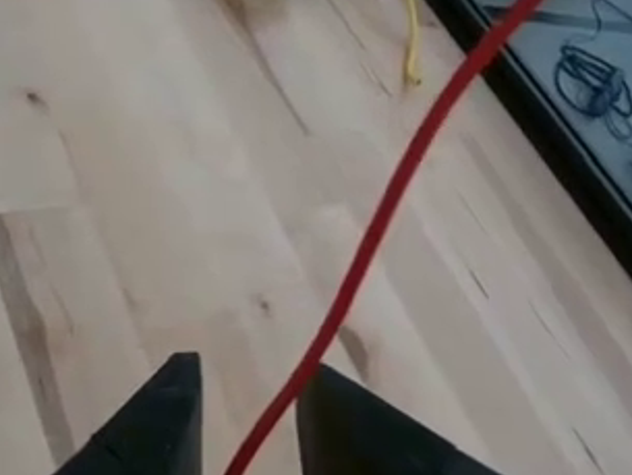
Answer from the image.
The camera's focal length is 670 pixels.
Question: Distance of the point at (262, 144) from the lens? Round it.
Answer: Roughly 34 cm.

Question: Distance of the point at (521, 245) from the lens? Round it.
Answer: 40 cm or so.

Question: Tell me how far it is between the point at (262, 144) and the point at (396, 337). Round it.
Answer: Close to 11 cm.

Question: Estimate the real-world distance between the point at (521, 245) and the point at (386, 144). Round it.
Answer: The distance is about 9 cm.

Question: The point at (413, 453) and the point at (432, 305): how much farther off is the second one? Round it.
Answer: The point at (432, 305) is farther by 26 cm.

Question: So which is further, the point at (396, 337) or the point at (386, 144)?
Answer: That would be the point at (386, 144).

